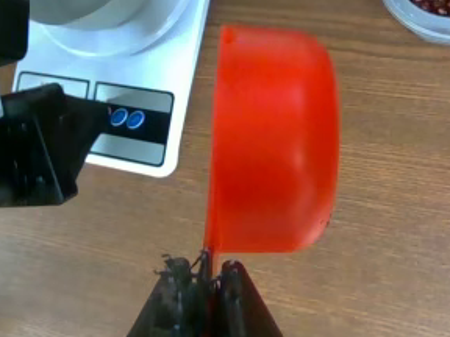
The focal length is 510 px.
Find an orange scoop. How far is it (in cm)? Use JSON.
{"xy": [274, 156], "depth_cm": 9.4}
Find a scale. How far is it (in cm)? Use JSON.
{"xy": [125, 66], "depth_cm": 39.1}
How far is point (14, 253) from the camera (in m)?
0.409
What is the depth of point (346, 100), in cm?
35.7
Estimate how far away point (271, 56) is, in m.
0.101
